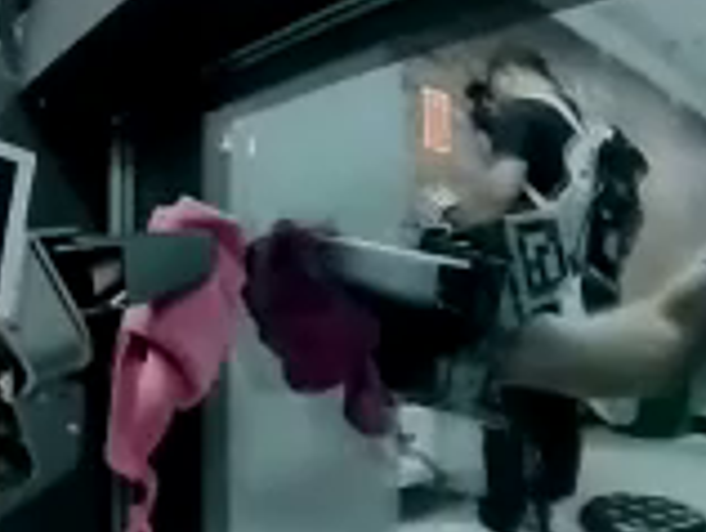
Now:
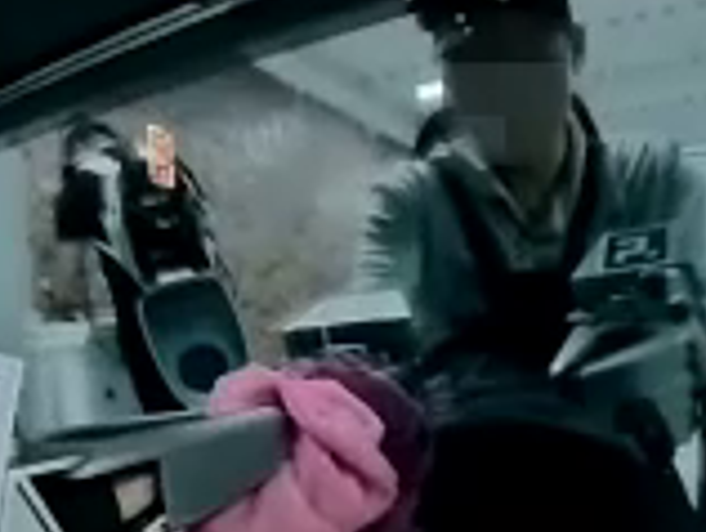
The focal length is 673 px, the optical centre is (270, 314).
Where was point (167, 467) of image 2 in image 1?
moved
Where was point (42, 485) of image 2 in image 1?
moved
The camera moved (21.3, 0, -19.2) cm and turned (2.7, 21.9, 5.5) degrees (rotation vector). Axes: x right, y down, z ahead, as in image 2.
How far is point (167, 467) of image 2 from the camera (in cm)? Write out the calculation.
Same point in image 1: it moved, so can't triangulate
Depth by eye ≈ 23.1 cm
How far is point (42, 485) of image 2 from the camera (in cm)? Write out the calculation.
Same point in image 1: it moved, so can't triangulate
Depth by eye ≈ 19.7 cm
